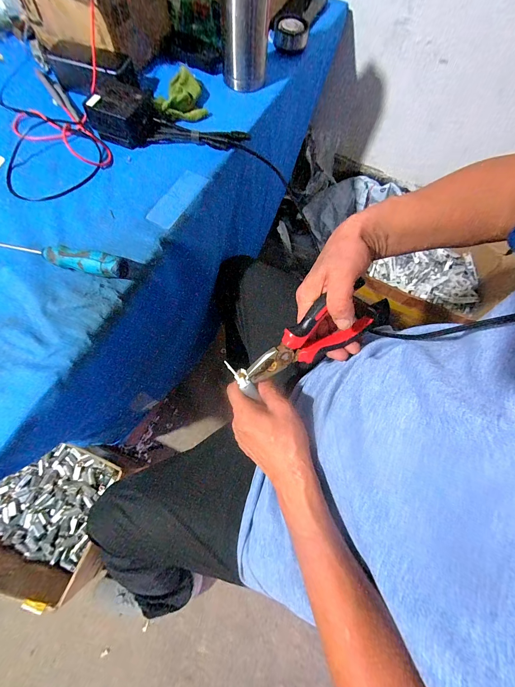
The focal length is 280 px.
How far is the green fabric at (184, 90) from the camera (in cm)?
48.9
